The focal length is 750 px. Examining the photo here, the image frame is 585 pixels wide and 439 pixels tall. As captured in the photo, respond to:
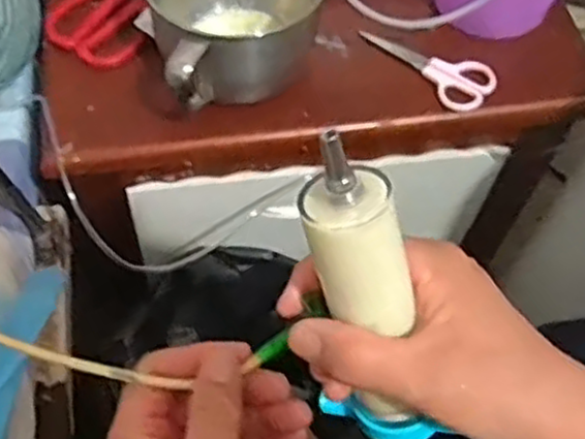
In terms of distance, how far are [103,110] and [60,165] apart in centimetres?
6.2

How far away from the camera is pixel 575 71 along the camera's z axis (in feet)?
2.106

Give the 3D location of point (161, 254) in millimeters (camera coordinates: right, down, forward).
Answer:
(-135, 36, 759)

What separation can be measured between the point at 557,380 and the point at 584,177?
1.333 feet

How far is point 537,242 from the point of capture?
2.534 ft

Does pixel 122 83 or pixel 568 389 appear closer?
pixel 568 389

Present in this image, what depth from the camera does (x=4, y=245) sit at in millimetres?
609

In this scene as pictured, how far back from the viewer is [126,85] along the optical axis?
0.623 metres

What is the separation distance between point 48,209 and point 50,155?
12.9cm

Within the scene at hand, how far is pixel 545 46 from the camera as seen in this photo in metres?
0.639

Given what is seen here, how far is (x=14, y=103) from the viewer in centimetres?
68.1

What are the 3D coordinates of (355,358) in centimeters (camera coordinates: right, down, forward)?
(2.4, 5.6, 31.3)

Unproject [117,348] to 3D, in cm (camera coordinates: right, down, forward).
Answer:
(-16.5, 12.1, 69.1)

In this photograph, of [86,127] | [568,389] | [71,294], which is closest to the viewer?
[568,389]

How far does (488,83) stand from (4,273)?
0.423m

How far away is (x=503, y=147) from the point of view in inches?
26.92

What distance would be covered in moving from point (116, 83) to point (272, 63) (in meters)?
0.136

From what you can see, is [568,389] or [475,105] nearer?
[568,389]

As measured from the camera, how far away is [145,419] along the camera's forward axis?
0.325 m

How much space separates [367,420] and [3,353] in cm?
30.1

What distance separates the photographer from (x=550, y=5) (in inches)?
24.60

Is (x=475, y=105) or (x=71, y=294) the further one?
(x=71, y=294)

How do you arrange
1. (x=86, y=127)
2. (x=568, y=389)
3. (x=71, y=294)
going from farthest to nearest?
1. (x=71, y=294)
2. (x=86, y=127)
3. (x=568, y=389)
